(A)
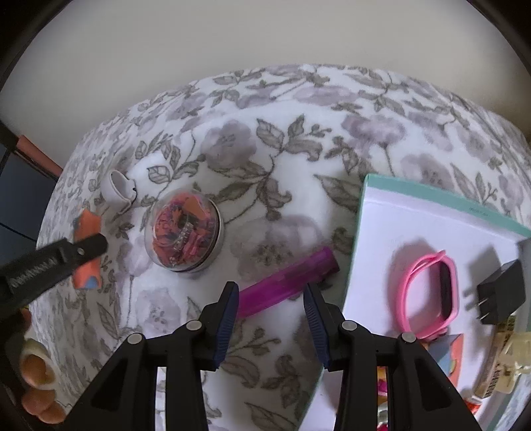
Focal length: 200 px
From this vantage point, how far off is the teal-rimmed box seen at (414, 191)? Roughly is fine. 12 cm.
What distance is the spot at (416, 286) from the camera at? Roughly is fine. 12 cm.
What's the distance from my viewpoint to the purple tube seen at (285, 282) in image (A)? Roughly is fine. 13 cm.
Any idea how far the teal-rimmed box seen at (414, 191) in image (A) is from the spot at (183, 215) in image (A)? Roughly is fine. 17 cm.
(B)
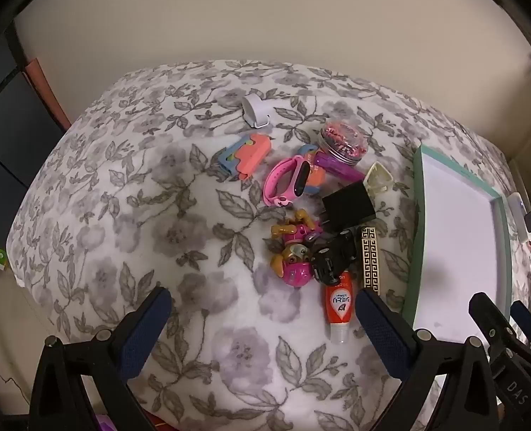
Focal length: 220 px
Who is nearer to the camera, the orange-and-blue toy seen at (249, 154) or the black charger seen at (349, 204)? The black charger.
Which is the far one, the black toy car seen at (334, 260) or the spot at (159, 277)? The spot at (159, 277).
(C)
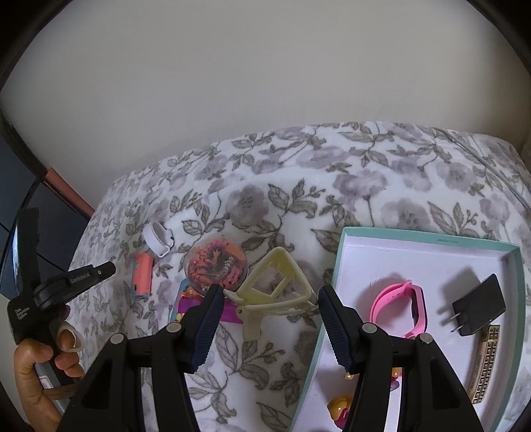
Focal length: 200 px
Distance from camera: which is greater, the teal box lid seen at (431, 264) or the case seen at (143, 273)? The case.
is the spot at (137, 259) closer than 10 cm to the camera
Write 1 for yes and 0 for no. 0
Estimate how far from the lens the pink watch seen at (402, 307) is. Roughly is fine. 15 cm.
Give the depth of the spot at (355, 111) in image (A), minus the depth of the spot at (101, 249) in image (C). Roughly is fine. -22 cm.
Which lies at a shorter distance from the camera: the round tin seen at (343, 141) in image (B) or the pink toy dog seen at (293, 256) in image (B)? The pink toy dog.
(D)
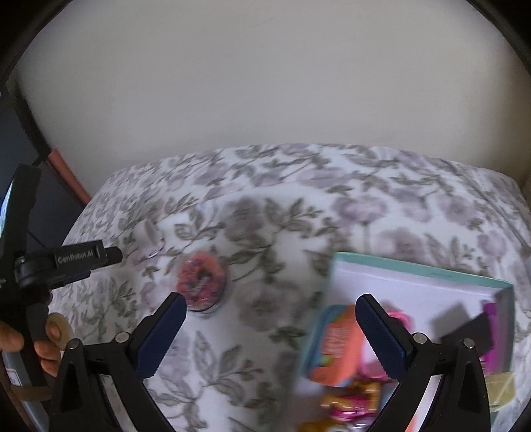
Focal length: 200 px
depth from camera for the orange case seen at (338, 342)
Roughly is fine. 14 cm.
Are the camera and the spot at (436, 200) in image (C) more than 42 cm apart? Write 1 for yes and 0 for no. 0
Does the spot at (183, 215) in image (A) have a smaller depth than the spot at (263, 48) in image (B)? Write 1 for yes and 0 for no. 1
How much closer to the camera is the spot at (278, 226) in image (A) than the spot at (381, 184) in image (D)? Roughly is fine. 9 cm.
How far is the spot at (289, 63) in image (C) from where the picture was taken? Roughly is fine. 25 cm.
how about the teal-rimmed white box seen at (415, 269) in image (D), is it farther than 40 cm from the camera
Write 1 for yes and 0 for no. 0
